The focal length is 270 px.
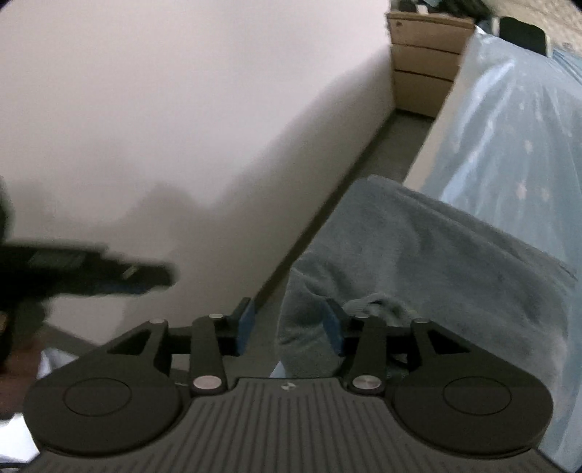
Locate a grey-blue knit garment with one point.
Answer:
(429, 262)

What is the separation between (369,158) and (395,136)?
20.0 centimetres

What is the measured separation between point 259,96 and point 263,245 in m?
0.483

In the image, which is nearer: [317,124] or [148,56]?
[148,56]

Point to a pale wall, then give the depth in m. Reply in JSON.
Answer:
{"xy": [164, 109], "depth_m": 0.476}

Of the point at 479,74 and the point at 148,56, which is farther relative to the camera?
the point at 479,74

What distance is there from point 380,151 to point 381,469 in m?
1.287

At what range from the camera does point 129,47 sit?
1.126 feet

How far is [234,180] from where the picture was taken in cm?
71.8

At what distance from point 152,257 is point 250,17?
651 mm

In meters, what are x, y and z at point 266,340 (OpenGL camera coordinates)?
(-0.096, -0.337, -0.912)

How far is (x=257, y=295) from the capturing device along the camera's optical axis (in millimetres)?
1004

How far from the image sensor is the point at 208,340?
3.03 inches

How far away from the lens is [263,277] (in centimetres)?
99.7

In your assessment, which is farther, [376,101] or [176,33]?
[376,101]

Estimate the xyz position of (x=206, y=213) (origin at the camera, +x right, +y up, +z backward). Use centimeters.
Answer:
(-22.9, 8.0, -69.3)

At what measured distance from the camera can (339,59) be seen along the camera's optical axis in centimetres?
81.4

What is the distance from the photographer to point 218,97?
56.3cm

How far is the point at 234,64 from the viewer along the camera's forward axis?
54.7 centimetres
